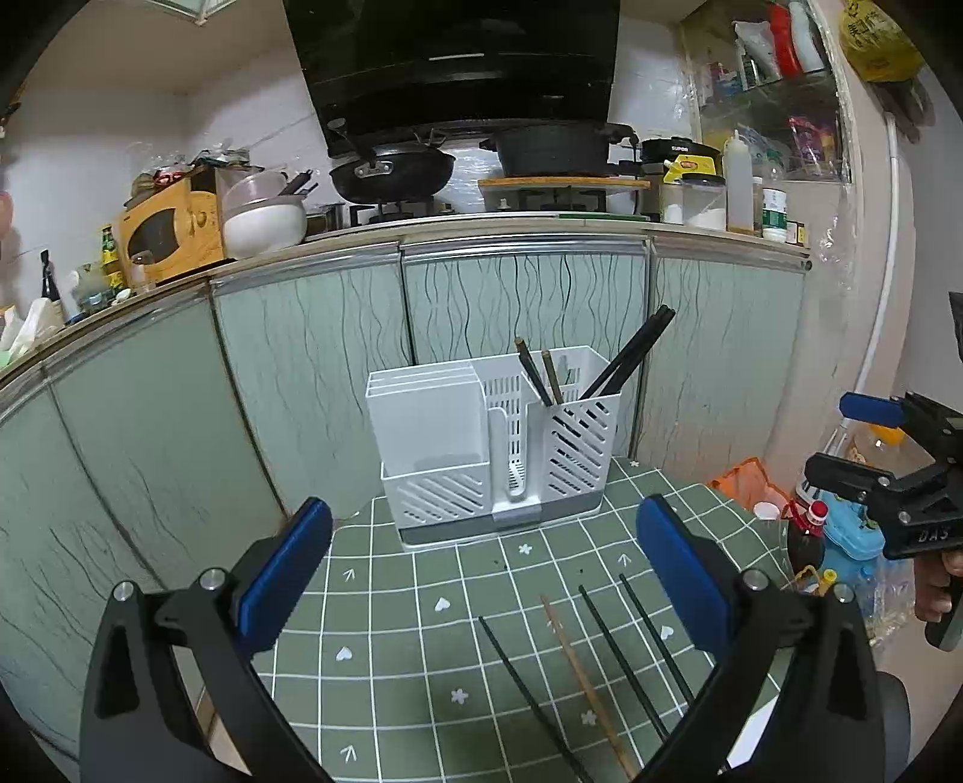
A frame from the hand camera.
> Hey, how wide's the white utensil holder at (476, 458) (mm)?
About 236 mm.
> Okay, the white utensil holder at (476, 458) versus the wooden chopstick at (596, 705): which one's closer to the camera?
The wooden chopstick.
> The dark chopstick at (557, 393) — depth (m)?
About 0.32 m.
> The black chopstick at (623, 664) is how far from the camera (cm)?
About 24 cm.
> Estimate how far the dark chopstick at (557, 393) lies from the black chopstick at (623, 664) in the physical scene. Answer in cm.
About 25 cm.
